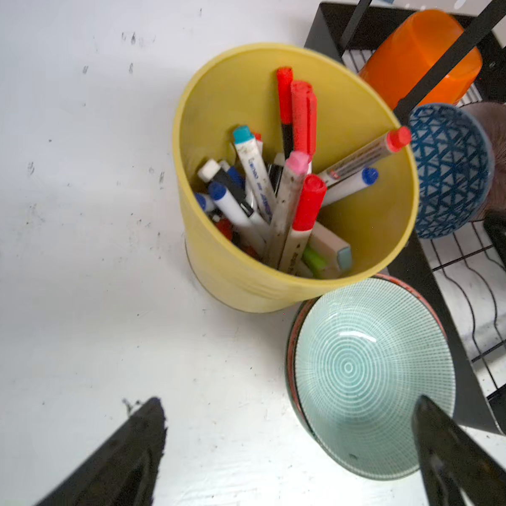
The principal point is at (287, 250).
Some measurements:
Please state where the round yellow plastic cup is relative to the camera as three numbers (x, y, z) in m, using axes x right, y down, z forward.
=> (-0.029, -0.075, 0.148)
